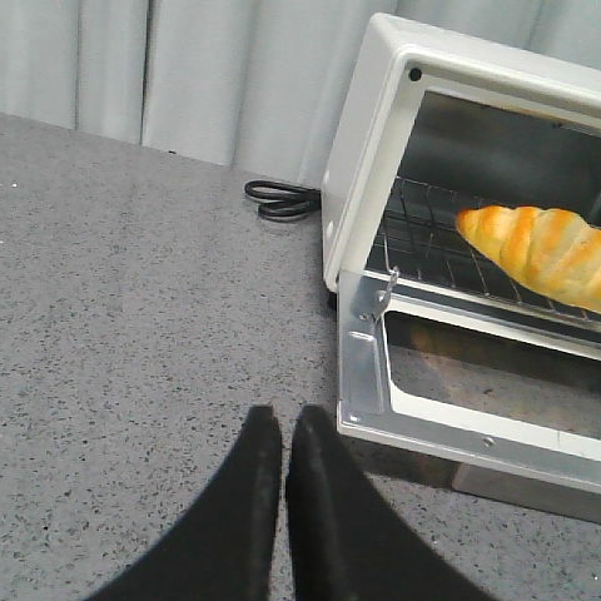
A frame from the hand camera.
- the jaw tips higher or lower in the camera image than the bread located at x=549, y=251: Lower
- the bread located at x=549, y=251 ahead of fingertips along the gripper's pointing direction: 28.8 centimeters
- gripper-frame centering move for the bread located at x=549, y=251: Right: 17.5 centimeters / down: 5.6 centimeters
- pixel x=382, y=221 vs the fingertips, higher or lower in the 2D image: Higher
